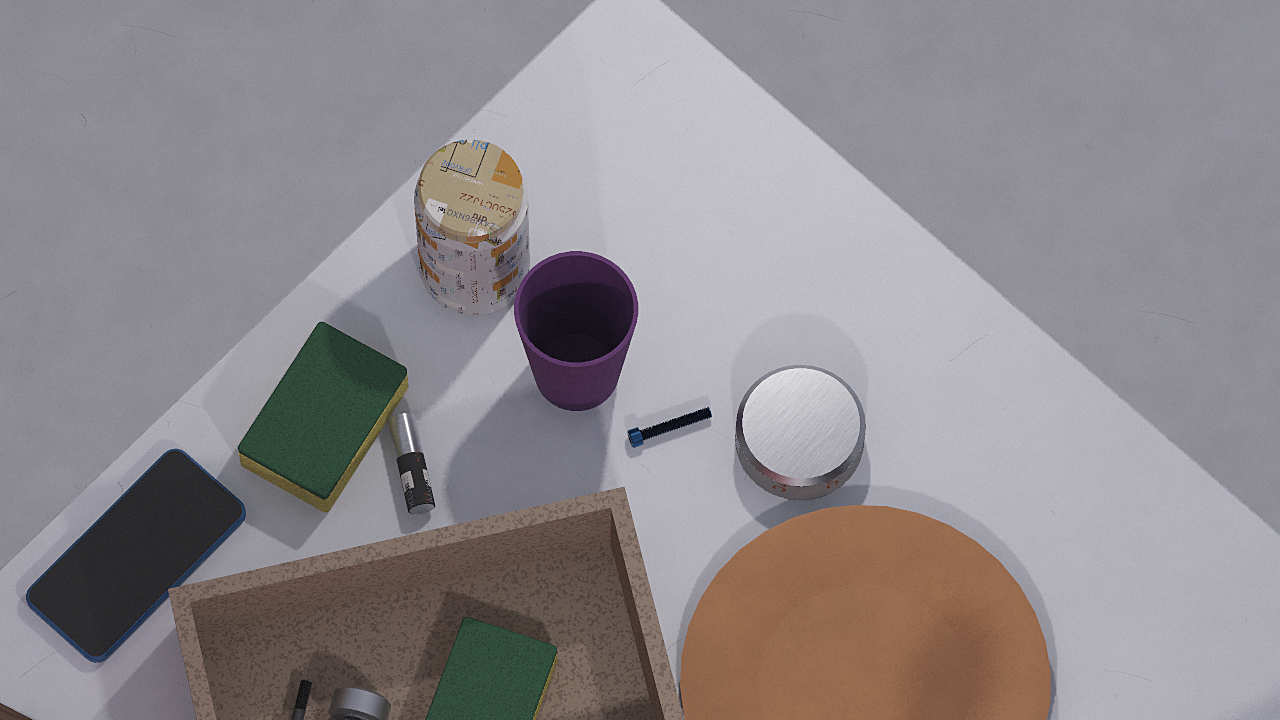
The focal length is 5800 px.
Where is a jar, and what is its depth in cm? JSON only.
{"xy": [472, 227], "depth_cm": 373.0}
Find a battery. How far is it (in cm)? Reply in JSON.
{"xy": [411, 463], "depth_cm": 379.8}
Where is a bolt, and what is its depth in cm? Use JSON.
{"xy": [666, 426], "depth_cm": 381.8}
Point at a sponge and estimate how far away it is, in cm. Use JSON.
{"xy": [323, 416], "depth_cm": 379.5}
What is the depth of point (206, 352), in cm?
451.1
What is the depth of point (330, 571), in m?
3.713
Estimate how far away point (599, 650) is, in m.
3.769
